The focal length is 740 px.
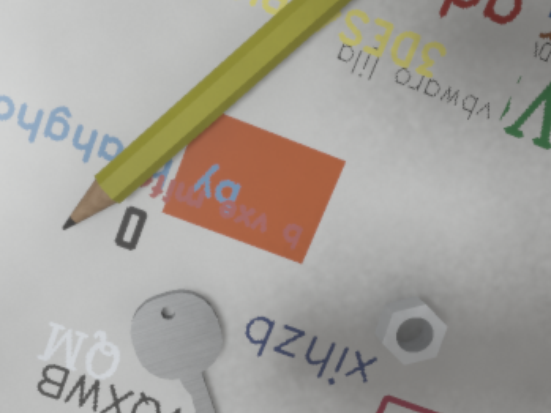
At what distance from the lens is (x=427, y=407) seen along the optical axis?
224mm

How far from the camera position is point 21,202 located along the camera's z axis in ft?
0.649

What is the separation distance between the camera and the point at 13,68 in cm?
19.2

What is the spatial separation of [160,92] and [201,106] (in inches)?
0.58

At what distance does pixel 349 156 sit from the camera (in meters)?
0.208

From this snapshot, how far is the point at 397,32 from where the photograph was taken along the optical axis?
204 mm

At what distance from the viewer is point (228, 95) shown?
7.54 inches

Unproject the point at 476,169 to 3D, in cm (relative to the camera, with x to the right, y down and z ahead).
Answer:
(5.4, -1.0, 21.4)

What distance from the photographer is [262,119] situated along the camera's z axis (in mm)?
203

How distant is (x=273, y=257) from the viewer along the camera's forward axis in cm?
21.0

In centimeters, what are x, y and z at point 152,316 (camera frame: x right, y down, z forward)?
(-3.4, 3.1, 20.5)
